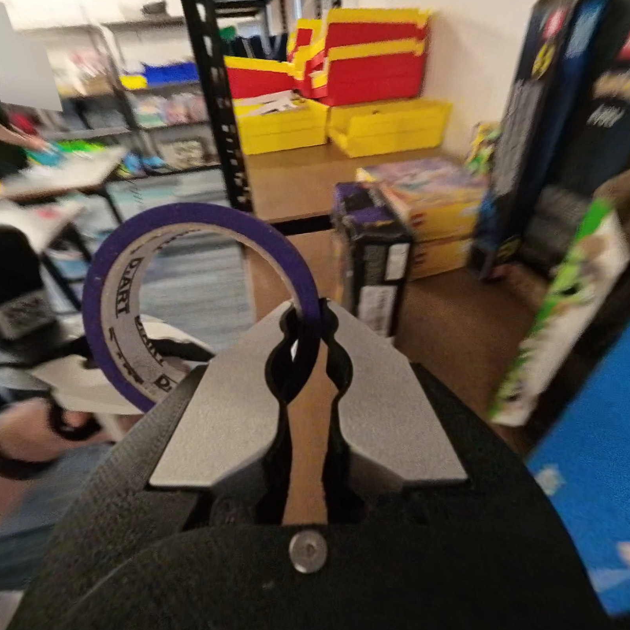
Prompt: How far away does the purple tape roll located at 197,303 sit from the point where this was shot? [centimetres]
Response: 246.0 centimetres

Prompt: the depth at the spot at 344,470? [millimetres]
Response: 71 millimetres

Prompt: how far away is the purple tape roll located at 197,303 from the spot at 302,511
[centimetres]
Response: 242.4 centimetres

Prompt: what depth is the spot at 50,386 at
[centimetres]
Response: 18.5 centimetres

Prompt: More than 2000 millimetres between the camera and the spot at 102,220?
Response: yes

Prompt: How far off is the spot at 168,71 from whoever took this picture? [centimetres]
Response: 455.2 centimetres

